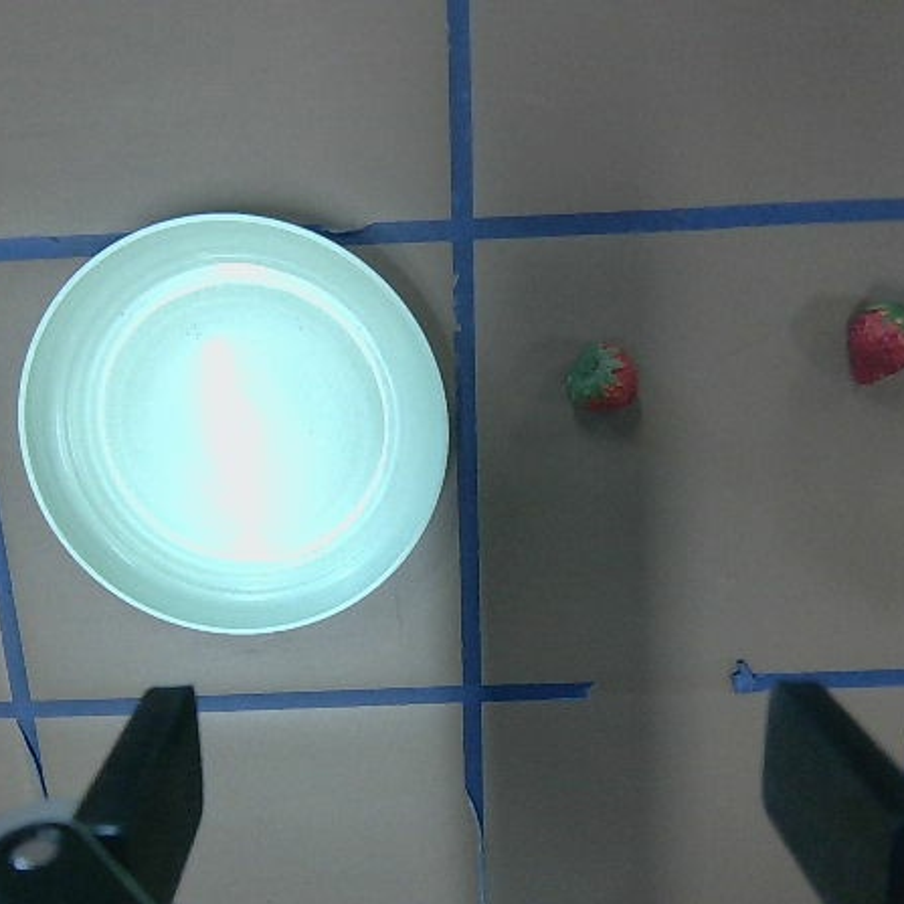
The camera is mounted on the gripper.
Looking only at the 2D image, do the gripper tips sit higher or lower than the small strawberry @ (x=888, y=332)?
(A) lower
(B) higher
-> A
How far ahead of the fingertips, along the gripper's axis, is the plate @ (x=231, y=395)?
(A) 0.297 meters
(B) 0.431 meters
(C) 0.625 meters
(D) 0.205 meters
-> A
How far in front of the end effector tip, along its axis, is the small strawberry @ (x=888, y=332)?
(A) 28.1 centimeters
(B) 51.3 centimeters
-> A
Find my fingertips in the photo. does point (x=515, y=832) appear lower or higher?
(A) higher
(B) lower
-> B
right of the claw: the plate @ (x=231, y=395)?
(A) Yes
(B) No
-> B
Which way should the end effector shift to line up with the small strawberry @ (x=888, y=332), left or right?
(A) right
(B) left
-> A
